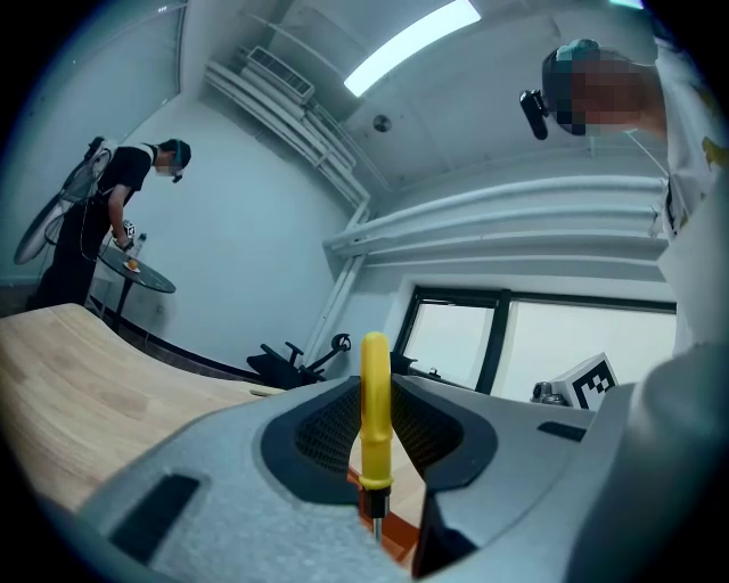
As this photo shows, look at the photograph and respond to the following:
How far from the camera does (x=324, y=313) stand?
6.605 feet

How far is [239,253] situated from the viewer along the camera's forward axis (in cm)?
158.9

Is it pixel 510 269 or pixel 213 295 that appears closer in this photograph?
pixel 510 269

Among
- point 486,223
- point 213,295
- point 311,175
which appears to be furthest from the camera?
point 311,175

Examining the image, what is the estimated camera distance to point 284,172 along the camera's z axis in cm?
180.5

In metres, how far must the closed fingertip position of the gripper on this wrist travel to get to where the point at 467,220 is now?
1.325

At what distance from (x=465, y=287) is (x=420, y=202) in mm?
1264

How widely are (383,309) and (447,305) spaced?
642 mm

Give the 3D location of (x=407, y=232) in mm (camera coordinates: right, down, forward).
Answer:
(334, -526, 1471)

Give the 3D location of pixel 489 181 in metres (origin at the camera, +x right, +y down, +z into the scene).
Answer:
(1.282, -1.186, 1.446)

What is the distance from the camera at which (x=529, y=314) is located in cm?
108.2

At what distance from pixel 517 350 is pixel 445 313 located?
71.8 cm

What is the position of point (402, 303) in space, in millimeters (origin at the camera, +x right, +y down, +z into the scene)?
(343, 121, 1766)

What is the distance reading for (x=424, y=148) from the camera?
66.53 inches

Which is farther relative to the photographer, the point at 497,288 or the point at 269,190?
the point at 269,190

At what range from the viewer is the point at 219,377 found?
4.498 ft

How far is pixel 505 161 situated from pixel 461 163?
508mm

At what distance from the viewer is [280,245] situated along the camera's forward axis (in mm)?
1900

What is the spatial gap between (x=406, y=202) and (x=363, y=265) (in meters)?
1.090

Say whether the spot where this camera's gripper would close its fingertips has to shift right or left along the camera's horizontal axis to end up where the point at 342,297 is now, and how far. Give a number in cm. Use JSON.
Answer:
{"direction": "left", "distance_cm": 32.5}

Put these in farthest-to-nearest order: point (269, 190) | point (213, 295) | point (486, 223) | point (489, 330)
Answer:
point (269, 190) → point (213, 295) → point (489, 330) → point (486, 223)

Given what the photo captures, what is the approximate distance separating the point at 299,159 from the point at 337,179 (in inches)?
25.00

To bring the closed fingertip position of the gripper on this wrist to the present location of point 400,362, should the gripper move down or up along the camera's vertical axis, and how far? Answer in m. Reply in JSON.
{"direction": "down", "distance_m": 0.498}

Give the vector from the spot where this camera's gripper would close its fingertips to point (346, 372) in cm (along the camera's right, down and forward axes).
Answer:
(-23.8, 76.7, 152.8)

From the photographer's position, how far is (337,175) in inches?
78.21

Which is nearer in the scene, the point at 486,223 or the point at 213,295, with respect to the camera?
the point at 486,223

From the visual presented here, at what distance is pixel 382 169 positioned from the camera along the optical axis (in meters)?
2.193
